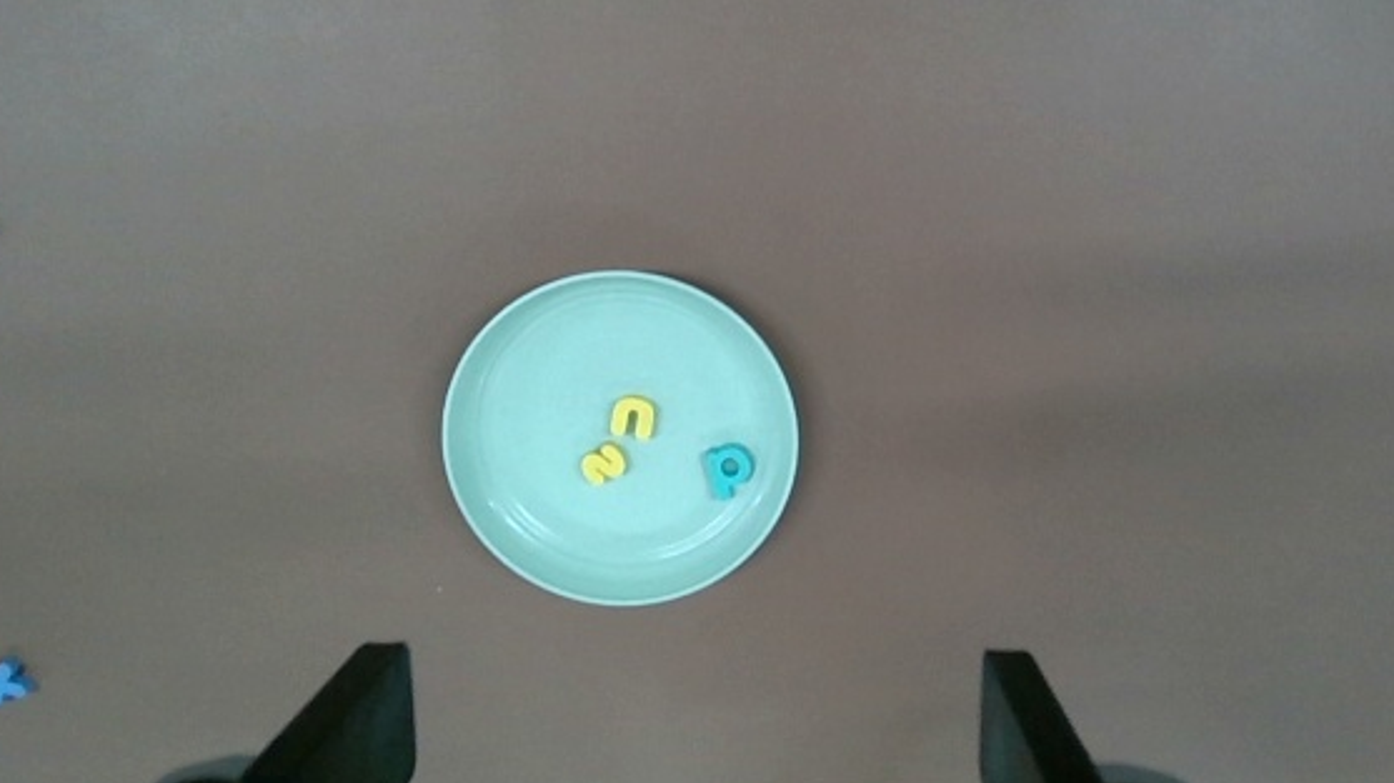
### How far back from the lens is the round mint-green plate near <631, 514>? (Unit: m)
0.570

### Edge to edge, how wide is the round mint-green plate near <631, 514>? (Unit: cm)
19.7

